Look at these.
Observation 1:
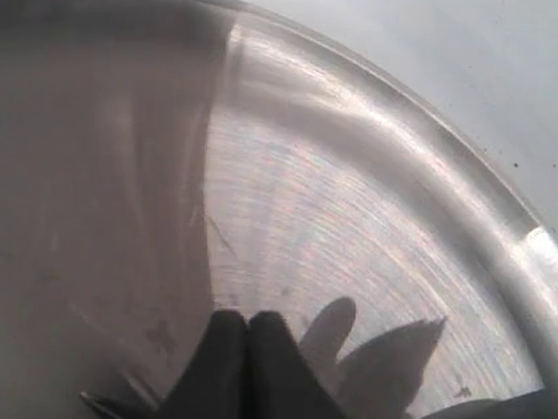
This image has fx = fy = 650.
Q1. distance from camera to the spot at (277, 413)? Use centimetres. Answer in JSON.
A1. {"answer_cm": 8.4}

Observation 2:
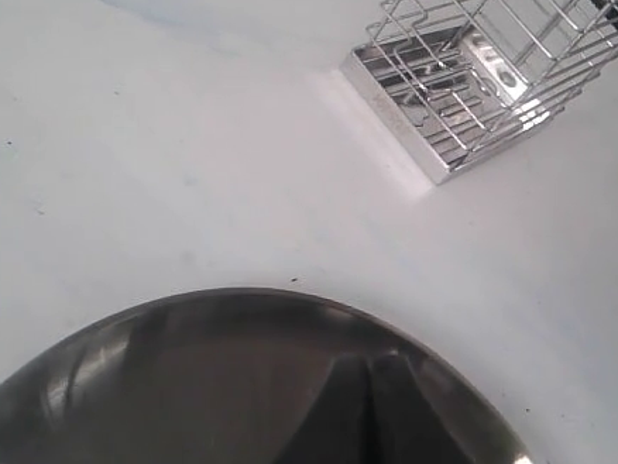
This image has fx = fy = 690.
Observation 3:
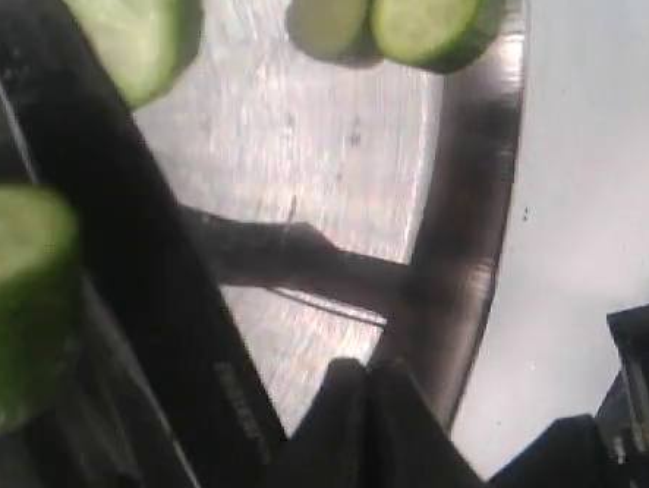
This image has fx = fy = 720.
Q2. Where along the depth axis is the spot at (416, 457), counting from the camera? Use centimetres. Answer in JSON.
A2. {"answer_cm": 8.5}

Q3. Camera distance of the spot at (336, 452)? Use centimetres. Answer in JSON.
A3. {"answer_cm": 8.7}

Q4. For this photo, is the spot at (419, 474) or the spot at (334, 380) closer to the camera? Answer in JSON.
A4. {"answer": "spot at (419, 474)"}

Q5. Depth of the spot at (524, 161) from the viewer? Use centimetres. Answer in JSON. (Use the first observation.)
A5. {"answer_cm": 23.4}

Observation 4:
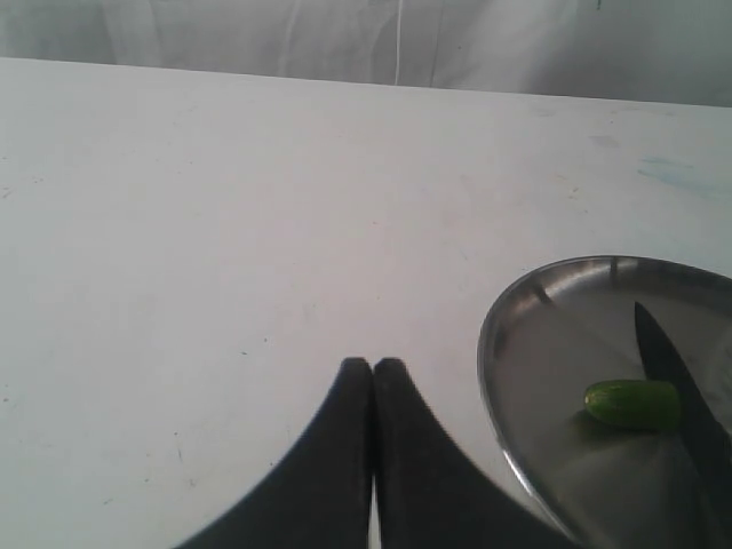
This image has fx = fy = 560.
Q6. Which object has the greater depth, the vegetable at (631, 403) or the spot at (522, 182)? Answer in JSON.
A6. {"answer": "spot at (522, 182)"}

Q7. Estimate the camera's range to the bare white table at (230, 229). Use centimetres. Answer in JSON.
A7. {"answer_cm": 43.2}

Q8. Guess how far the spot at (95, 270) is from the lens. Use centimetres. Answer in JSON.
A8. {"answer_cm": 37.8}

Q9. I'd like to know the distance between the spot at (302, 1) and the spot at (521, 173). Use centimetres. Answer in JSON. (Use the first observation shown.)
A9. {"answer_cm": 9.6}

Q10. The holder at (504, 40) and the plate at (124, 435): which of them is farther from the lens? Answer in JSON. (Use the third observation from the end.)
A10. {"answer": "holder"}

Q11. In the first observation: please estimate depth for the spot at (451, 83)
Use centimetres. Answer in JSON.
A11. {"answer_cm": 22.8}

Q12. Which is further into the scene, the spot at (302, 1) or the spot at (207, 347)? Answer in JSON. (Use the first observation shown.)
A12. {"answer": "spot at (302, 1)"}

